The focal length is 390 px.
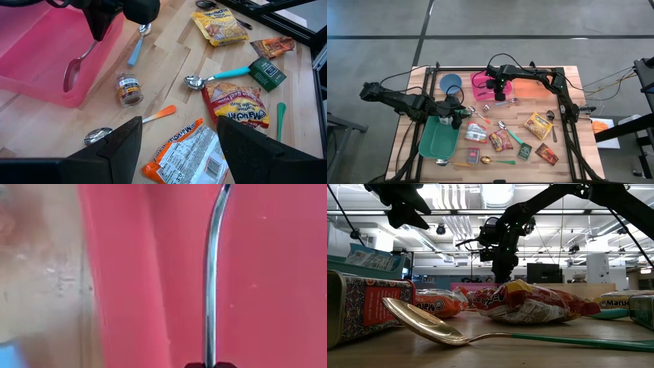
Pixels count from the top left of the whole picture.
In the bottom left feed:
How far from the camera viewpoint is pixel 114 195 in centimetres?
15.2

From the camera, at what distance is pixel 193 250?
0.494 ft

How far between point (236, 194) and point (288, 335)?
0.188 feet

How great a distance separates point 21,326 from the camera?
154 mm

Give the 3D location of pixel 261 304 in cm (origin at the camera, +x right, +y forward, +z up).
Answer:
(3.8, 15.0, -1.1)

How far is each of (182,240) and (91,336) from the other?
51mm

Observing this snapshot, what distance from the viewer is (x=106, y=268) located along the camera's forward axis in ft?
0.500

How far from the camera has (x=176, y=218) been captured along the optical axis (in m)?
0.151

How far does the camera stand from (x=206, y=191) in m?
0.151

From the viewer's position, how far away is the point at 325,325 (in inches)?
5.84

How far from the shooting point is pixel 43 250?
0.154 metres

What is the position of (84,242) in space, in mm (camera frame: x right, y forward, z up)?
(-30, 153, 12)

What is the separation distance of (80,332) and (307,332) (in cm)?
8.7

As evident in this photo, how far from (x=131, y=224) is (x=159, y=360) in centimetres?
5.2
